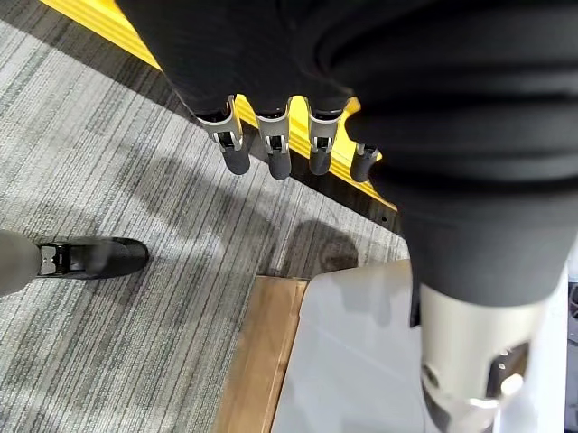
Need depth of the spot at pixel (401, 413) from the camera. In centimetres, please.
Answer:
20.4 cm
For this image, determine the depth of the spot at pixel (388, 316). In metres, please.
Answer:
0.249 m
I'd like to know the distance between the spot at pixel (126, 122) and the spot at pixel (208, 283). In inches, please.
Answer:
12.7 in
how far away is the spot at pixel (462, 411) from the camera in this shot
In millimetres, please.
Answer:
78 mm
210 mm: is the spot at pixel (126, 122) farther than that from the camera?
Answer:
yes
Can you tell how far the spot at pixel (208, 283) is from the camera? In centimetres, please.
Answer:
52.2 cm
